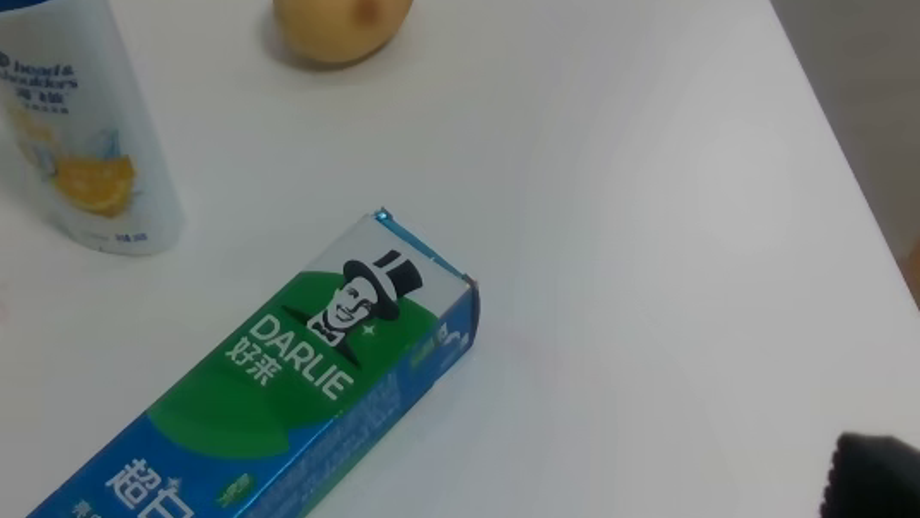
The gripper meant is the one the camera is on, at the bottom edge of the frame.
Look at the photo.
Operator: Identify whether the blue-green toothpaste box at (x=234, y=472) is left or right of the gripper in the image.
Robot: left
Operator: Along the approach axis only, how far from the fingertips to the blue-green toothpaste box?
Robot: 209 millimeters
